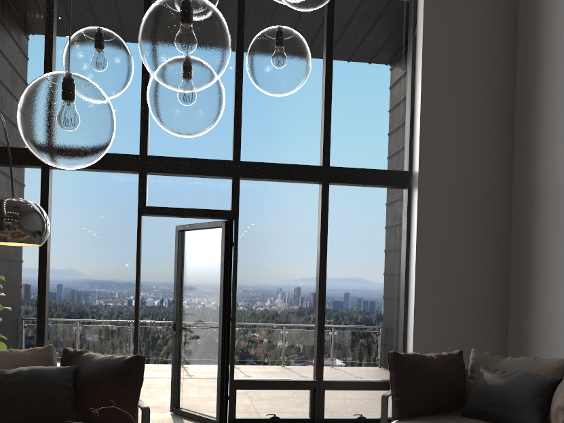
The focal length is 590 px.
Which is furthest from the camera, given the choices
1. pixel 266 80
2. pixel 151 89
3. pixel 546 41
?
pixel 546 41

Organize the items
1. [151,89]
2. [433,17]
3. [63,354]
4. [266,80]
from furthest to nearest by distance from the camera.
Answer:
[433,17], [63,354], [266,80], [151,89]

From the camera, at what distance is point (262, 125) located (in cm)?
586

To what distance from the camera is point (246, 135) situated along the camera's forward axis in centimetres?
582

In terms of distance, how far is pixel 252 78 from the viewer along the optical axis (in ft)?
7.25

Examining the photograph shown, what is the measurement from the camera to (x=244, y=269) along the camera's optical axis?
5.65 meters

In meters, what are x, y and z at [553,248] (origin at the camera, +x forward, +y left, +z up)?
(5.13, -2.32, -0.32)

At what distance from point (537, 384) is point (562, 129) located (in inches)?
91.0

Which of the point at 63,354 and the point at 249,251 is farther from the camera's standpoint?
the point at 249,251

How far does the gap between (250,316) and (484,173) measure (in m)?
2.64

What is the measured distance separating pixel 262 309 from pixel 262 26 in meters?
2.70

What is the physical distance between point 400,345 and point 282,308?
48.6 inches

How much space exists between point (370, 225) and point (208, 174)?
5.45ft

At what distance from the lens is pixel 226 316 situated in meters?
5.55

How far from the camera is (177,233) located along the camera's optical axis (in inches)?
244

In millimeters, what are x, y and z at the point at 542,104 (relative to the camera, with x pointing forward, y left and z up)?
(5530, -2323, 934)

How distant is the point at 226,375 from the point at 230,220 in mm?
1477

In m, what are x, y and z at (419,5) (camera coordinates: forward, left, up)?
(6.07, -1.32, 1.96)

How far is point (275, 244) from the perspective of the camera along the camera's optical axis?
5729 mm

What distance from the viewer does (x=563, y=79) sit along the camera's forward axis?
5.26 metres

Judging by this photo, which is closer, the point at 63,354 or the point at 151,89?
the point at 151,89

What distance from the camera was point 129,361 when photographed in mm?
3563
